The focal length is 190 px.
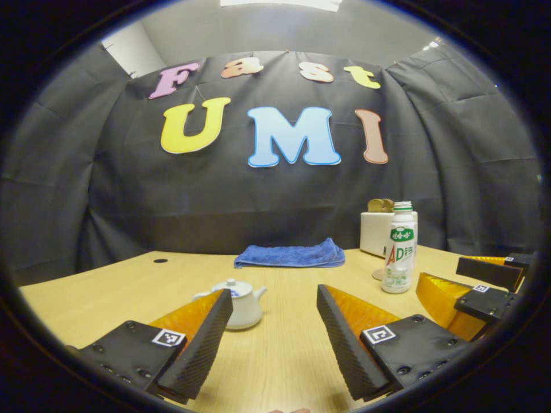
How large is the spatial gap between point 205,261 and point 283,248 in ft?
0.955

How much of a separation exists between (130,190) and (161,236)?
0.298 m

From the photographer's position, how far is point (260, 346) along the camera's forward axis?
171 millimetres

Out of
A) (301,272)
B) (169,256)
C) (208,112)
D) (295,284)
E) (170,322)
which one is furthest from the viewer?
(208,112)

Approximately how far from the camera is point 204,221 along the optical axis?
67.7 cm

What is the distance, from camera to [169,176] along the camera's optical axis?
0.681 m

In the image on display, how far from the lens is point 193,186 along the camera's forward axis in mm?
682

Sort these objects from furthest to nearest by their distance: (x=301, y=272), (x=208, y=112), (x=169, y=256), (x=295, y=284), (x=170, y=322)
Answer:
(x=208, y=112) → (x=169, y=256) → (x=301, y=272) → (x=295, y=284) → (x=170, y=322)

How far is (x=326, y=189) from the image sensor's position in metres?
0.680

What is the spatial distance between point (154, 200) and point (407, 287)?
36.07 inches

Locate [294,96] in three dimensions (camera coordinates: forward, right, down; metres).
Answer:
(0.709, 0.094, -0.583)

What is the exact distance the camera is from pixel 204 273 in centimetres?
46.3

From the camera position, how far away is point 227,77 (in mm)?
726

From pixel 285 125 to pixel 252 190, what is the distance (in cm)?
34.4

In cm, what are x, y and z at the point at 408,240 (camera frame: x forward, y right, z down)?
(27.0, 25.0, 7.0)

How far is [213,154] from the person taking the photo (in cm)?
69.1

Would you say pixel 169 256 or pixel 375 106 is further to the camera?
pixel 375 106

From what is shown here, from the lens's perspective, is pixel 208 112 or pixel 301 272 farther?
pixel 208 112

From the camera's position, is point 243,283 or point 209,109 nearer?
point 243,283

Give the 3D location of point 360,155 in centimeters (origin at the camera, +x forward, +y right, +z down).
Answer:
(69.0, 36.2, -24.6)

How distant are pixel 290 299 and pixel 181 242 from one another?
0.562 metres

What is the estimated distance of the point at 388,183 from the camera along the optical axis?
0.685 meters

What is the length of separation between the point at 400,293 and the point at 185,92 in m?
1.245
